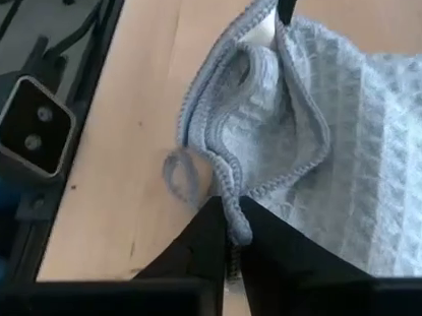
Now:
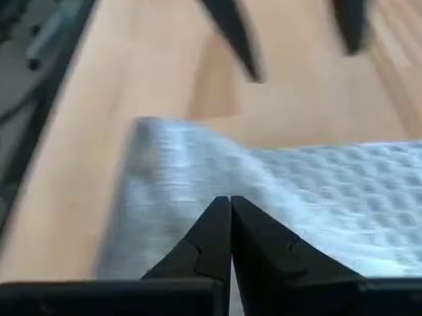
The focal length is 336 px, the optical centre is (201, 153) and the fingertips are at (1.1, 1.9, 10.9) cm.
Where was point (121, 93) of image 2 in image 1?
[180, 12]
